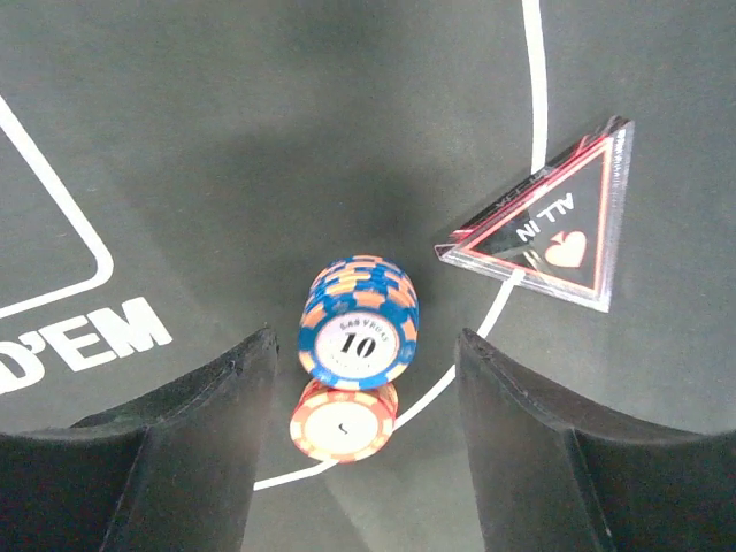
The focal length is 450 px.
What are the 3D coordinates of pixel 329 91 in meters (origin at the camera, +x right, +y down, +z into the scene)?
(-0.012, -0.056, 0.132)

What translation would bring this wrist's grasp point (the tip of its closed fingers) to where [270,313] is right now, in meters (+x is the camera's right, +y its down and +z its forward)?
(-0.035, -0.007, 0.021)

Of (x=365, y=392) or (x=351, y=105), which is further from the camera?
(x=365, y=392)

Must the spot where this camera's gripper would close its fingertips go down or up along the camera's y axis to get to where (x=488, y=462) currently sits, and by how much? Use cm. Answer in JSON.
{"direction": "down", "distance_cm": 2.5}

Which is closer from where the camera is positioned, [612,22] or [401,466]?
[612,22]

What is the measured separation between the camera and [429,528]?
25.1 centimetres

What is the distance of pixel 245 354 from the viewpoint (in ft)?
0.387

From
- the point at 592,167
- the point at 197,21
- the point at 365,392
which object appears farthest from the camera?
the point at 365,392

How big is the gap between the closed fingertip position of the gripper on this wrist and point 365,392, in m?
0.029

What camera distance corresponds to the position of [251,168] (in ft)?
0.467

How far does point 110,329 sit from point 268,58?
11.5cm

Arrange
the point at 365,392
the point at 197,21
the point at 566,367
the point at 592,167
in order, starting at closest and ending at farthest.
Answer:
the point at 197,21 < the point at 592,167 < the point at 365,392 < the point at 566,367

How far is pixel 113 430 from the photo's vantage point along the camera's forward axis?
0.225 feet

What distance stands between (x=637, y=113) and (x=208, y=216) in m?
0.142

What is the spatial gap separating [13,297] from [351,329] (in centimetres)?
12.2

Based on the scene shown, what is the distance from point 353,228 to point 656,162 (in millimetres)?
104

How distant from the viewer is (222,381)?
3.88 inches

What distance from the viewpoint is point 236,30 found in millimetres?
123

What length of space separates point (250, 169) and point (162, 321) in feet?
0.228

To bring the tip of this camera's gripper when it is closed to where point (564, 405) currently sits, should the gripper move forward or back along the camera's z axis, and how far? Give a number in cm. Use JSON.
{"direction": "back", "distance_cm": 6.5}

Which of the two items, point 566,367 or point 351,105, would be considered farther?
point 566,367

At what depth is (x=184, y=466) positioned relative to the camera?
0.077 m

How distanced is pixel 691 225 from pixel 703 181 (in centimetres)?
1.7

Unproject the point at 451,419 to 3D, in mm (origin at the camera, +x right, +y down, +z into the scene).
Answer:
(38, 64, 207)

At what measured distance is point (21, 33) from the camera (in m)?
0.120

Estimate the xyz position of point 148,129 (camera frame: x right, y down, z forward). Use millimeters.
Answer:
(-66, -45, 134)

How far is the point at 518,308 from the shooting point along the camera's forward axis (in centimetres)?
17.7
